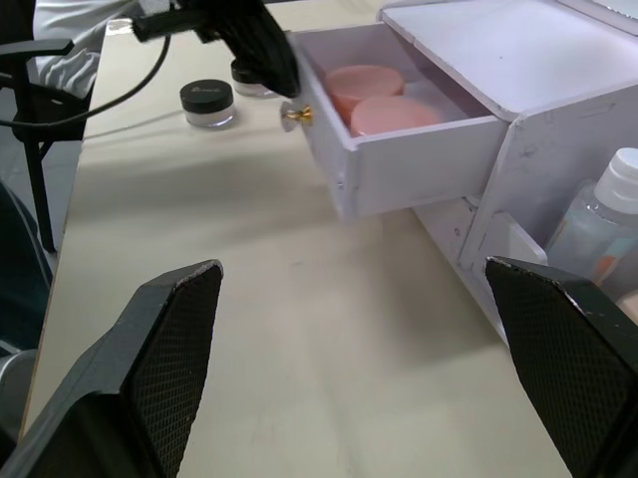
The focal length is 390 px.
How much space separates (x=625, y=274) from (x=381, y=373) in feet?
0.414

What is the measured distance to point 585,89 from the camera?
0.184 metres

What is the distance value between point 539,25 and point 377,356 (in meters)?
0.233

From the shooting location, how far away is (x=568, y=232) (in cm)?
19.2

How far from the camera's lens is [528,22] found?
0.252 metres

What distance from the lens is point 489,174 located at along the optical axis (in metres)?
0.204

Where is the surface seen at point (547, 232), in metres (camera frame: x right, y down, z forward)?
(0.138, -0.003, 0.233)

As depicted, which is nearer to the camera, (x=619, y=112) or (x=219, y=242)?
(x=619, y=112)

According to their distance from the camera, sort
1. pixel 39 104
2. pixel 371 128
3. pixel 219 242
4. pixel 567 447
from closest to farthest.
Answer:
pixel 567 447
pixel 371 128
pixel 219 242
pixel 39 104

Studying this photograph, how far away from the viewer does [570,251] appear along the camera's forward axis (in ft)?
0.631

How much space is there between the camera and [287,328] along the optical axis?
23.5 cm

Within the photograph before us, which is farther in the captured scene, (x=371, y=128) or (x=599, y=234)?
(x=371, y=128)

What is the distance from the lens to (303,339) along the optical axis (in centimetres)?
23.0

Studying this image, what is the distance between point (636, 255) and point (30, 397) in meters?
0.308

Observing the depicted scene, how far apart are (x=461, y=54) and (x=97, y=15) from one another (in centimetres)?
102.2

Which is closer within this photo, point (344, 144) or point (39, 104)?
point (344, 144)

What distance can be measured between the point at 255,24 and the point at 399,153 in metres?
0.129

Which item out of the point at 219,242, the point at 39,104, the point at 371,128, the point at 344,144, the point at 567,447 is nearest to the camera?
the point at 567,447

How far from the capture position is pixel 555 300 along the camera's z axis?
2.84 inches

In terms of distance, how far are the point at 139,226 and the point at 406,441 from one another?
23.5 centimetres

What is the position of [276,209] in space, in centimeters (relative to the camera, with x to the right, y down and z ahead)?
(-3.3, -2.2, 30.4)

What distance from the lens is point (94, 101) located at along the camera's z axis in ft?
1.410

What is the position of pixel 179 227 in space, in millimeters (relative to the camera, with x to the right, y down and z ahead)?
(-104, -7, 293)
